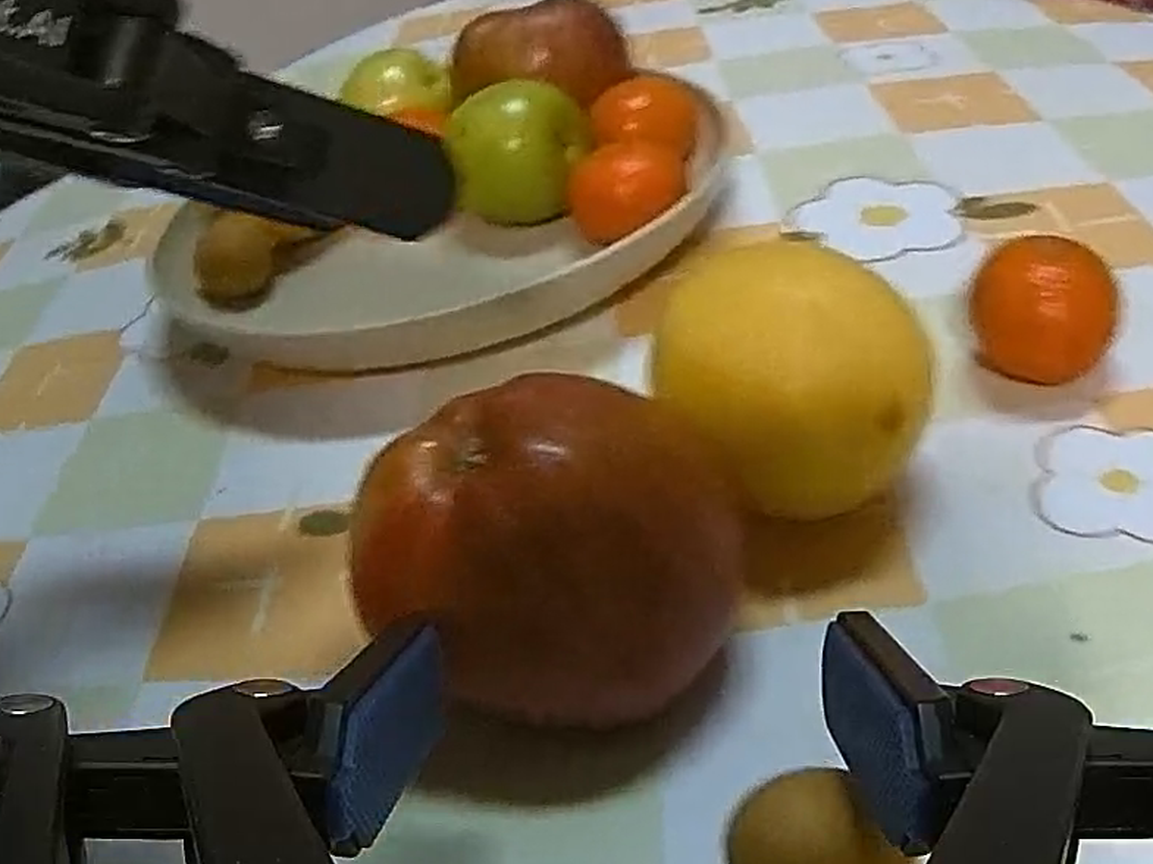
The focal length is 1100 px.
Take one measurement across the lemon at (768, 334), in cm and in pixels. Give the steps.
Actual size ≈ 6.1 cm
Edges: (701, 253), (893, 485)
Apparent size = sqrt((893 - 701)^2 + (485 - 253)^2) = 301 px
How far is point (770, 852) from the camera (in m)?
0.15
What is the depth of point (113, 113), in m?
0.12
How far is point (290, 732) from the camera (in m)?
0.10
